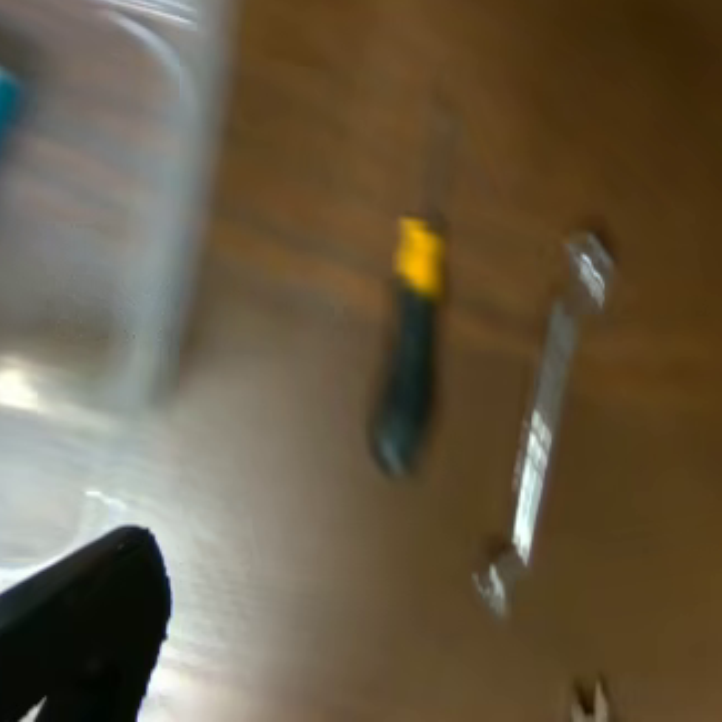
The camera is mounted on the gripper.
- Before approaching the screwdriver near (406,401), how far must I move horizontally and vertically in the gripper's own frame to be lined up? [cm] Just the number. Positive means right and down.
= -2.1, 7.8
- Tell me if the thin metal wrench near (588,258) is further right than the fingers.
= Yep
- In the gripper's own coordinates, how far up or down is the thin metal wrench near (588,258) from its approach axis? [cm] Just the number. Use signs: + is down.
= 3.2
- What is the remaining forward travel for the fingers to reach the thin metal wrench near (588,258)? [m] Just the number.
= 0.220
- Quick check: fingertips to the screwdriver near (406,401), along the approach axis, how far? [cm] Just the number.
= 17.6
